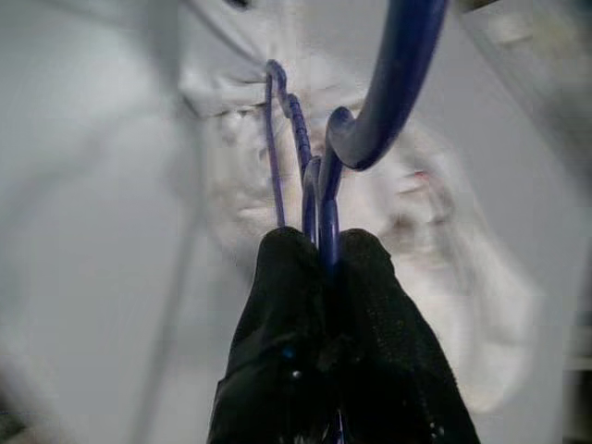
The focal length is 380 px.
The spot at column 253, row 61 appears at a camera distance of 29.4 cm.
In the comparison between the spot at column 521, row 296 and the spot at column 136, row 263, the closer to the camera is the spot at column 136, row 263.
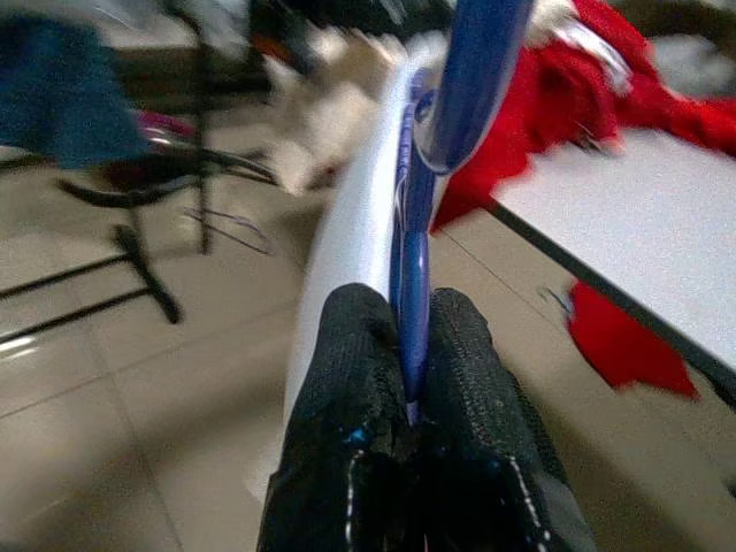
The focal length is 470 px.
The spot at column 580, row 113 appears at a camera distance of 49.0 cm.
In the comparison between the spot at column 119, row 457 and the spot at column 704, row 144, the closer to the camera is the spot at column 704, row 144.
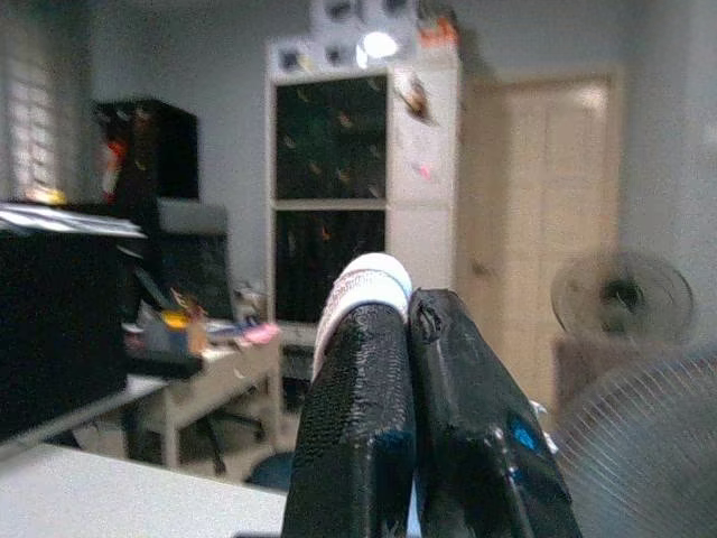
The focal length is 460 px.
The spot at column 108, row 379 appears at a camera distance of 89.0 cm.
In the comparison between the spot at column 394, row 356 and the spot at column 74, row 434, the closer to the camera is the spot at column 394, row 356.
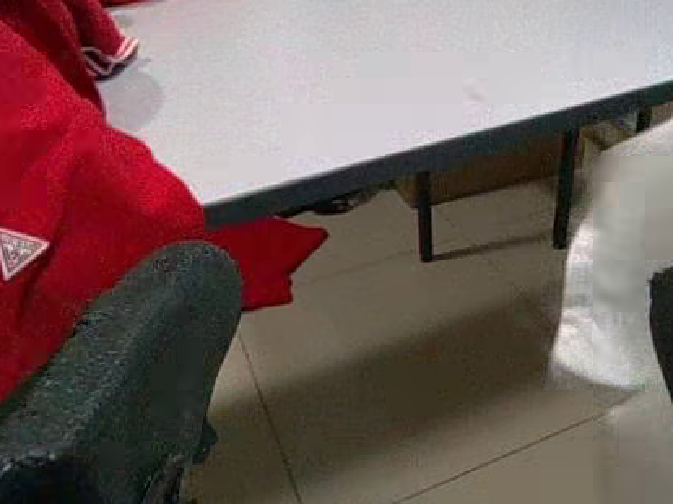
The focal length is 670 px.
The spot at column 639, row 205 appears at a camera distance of 31.8 cm.
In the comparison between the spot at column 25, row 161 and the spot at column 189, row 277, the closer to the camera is the spot at column 189, row 277.
